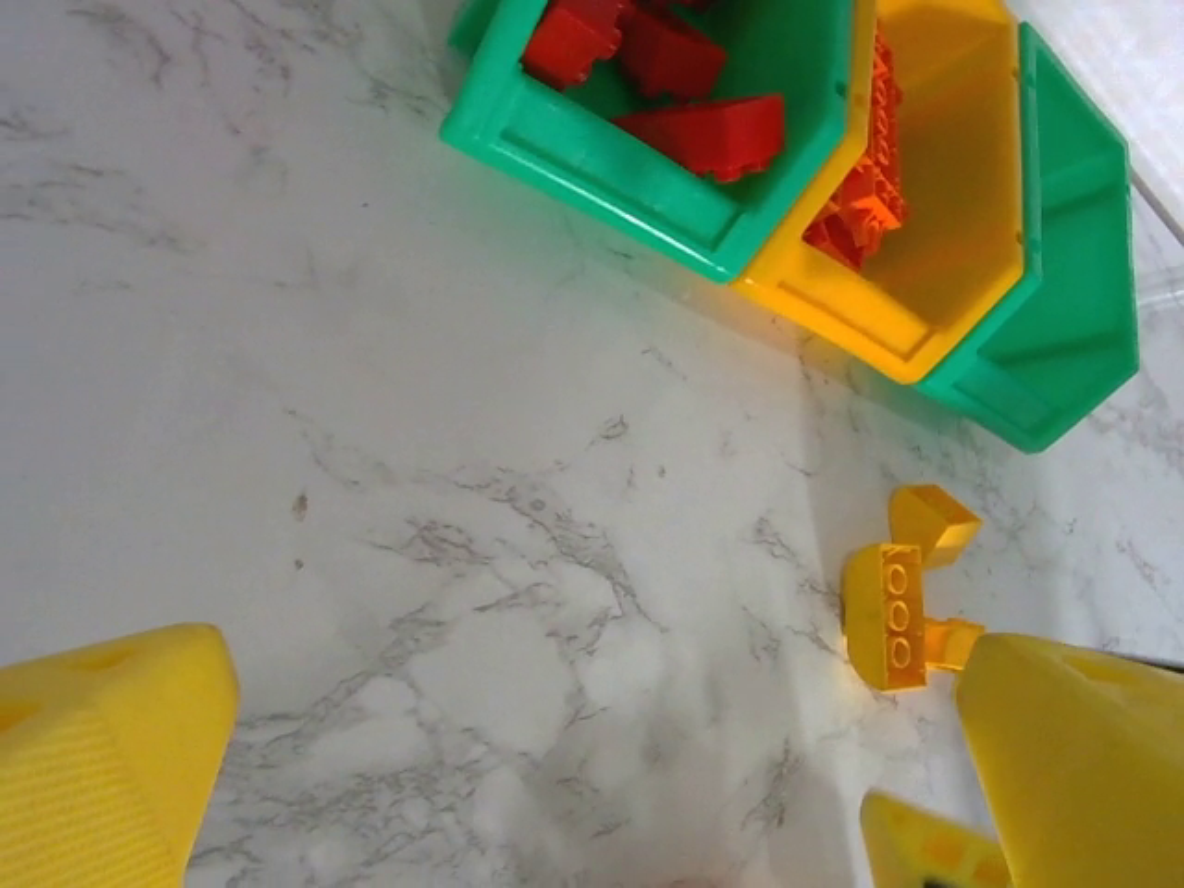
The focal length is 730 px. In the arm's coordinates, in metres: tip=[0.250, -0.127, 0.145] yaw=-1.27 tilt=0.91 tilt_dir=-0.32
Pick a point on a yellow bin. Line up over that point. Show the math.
Yellow bin: at (938, 272)
Where the gripper would land: (312, 613)
Gap right in the picture ≈ 0.256 m
Gap up in the picture ≈ 0.150 m
Picture right, in the arm's axes = (cos(yaw), sin(yaw)) = (cos(-1.27), sin(-1.27)) = (0.296, -0.955)
Picture up, in the arm's axes = (-sin(yaw), cos(yaw)) = (0.955, 0.296)
Move = gap right · picture right + gap up · picture up = 0.256 · (0.296, -0.955) + 0.150 · (0.955, 0.296) = (0.219, -0.200) m
Target = tip + move = (0.250, -0.127) + (0.219, -0.200) = (0.469, -0.327) m
Length of the move = √(0.219² + (-0.200)²) = 0.297 m
Already lined up (within 0.02 m)? 0.297 ≥ 0.02, so no
